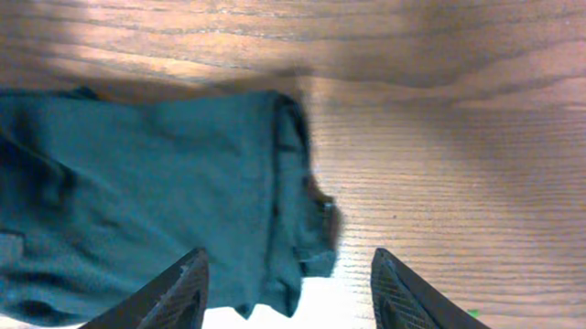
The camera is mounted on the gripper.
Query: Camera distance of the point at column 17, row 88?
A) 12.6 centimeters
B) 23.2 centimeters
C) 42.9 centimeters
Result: B)
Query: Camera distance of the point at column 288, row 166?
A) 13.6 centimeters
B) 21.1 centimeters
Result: B)
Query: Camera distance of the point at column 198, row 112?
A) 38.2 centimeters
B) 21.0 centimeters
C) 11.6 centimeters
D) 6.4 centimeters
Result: B)
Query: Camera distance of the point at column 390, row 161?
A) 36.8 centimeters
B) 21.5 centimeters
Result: B)
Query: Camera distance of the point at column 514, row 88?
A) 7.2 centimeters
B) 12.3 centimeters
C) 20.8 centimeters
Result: C)
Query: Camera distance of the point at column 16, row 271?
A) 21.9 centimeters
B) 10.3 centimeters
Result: A)
